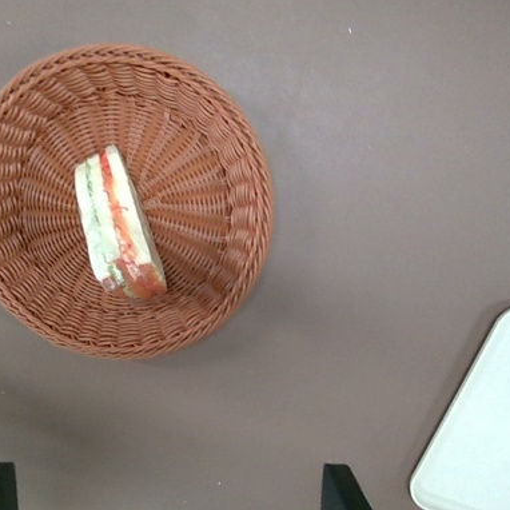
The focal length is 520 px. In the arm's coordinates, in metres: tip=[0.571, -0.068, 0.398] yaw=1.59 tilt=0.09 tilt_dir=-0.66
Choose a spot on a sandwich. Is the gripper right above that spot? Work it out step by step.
Sandwich: at (118, 224)
Spot straight below the gripper: (218, 269)
Gap right in the image ≈ -0.084 m
Gap up in the image ≈ 0.053 m
Image right, in the arm's axes = (cos(yaw), sin(yaw)) = (cos(1.59), sin(1.59)) = (-0.019, 1.000)
Image up, in the arm's axes = (-sin(yaw), cos(yaw)) = (-1.000, -0.019)
Move = gap right × image right + gap up × image up = -0.084 × (-0.019, 1.000) + 0.053 × (-1.000, -0.019) = (-0.051, -0.085) m
New position = tip + move = (0.571, -0.068) + (-0.051, -0.085) = (0.520, -0.153) m
Distance to move = √((-0.051)² + (-0.085)²) = 0.099 m
Lined up (within 0.02 m)? 0.099 ≥ 0.02, so no
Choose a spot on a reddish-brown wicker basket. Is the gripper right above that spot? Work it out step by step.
Reddish-brown wicker basket: at (2, 151)
Spot straight below the gripper: (218, 269)
Gap right in the image ≈ -0.207 m
Gap up in the image ≈ 0.120 m
Image right, in the arm's axes = (cos(yaw), sin(yaw)) = (cos(1.59), sin(1.59)) = (-0.019, 1.000)
Image up, in the arm's axes = (-sin(yaw), cos(yaw)) = (-1.000, -0.019)
Move = gap right × image right + gap up × image up = -0.207 × (-0.019, 1.000) + 0.120 × (-1.000, -0.019) = (-0.116, -0.209) m
New position = tip + move = (0.571, -0.068) + (-0.116, -0.209) = (0.455, -0.277) m
Distance to move = √((-0.116)² + (-0.209)²) = 0.239 m
Lined up (within 0.02 m)? 0.239 ≥ 0.02, so no
